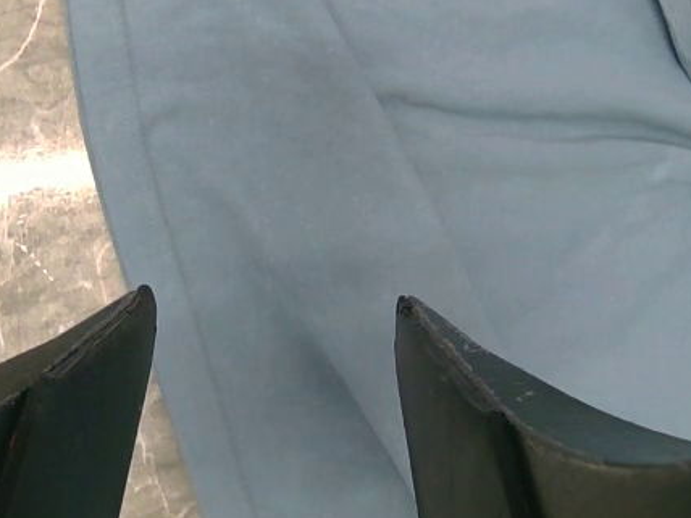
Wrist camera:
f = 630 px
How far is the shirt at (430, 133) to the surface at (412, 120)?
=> Approximately 1.1 cm.
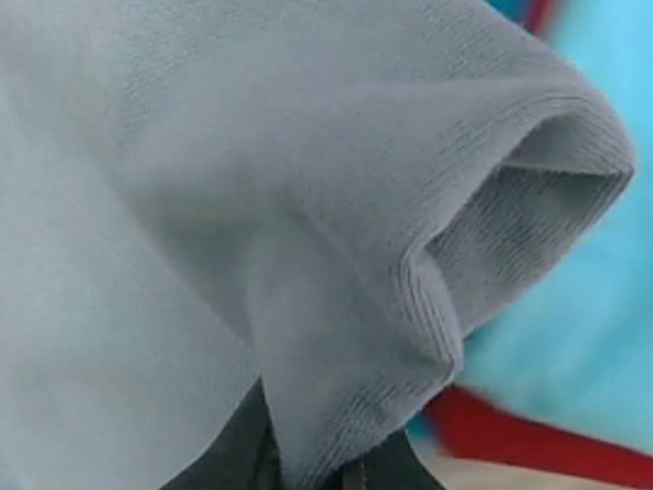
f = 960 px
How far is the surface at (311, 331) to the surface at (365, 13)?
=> Approximately 4.6 cm.
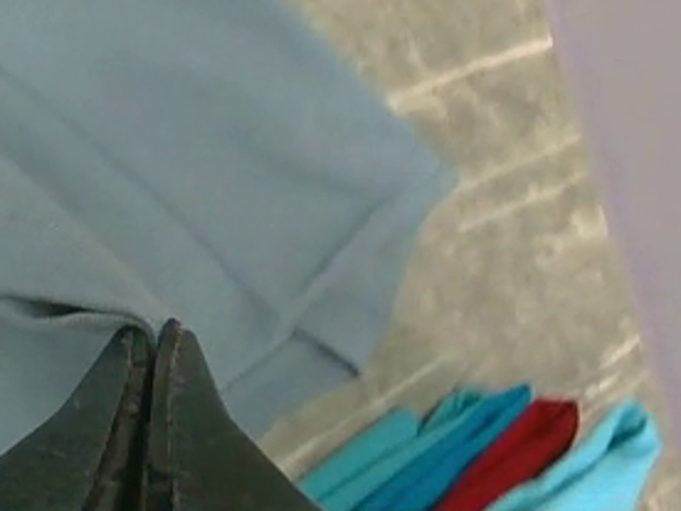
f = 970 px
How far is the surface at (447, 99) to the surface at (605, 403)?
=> Approximately 18.7 cm.
